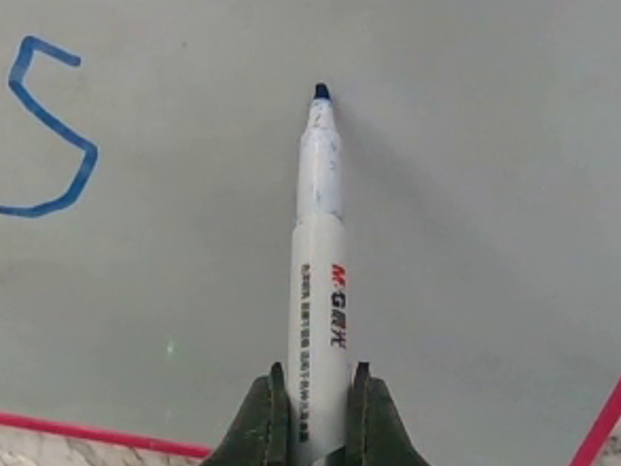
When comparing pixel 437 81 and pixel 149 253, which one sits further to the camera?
pixel 149 253

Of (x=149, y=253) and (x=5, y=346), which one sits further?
(x=5, y=346)

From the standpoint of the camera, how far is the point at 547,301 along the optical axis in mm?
205

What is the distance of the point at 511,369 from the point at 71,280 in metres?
0.118

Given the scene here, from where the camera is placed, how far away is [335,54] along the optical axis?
0.175 meters

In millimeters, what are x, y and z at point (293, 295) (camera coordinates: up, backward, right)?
(-11, -139, -3)

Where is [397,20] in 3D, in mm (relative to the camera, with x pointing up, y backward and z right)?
(43, -170, 18)

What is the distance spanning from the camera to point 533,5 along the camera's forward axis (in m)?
0.166

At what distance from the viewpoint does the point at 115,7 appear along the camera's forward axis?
17.4cm

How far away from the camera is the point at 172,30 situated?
6.92 inches

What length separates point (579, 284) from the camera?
0.660 feet

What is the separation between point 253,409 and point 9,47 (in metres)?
0.103

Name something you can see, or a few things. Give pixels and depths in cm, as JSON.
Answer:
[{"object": "marker", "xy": [316, 231], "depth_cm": 14.3}, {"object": "whiteboard", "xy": [526, 32], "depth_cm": 16.9}]

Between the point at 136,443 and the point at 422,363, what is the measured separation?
0.095 m

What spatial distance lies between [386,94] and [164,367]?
10.5 centimetres

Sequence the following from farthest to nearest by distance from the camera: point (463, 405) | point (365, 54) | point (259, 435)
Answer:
point (463, 405)
point (365, 54)
point (259, 435)

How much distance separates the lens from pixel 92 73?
0.183 metres

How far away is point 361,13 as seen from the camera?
17.0 cm
